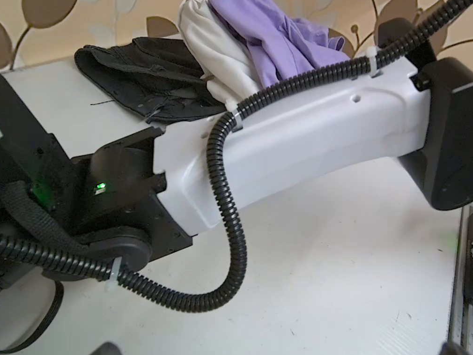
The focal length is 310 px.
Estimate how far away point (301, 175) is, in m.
0.195
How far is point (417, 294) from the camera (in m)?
0.410
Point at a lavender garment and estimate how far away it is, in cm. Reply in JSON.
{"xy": [290, 46], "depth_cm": 43.0}
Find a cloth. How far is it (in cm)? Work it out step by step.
Location: (221, 54)
Opposite edges: (196, 58), (235, 39)
Apparent size = √((235 − 196)² + (58 − 39)²) = 43 px
Physical size ≈ 6.1 cm
Depth = focal length × physical size / apparent size = 310 × 6.1 / 43 = 44.0 cm
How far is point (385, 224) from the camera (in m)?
0.486
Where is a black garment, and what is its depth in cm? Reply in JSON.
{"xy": [149, 71], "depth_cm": 51.3}
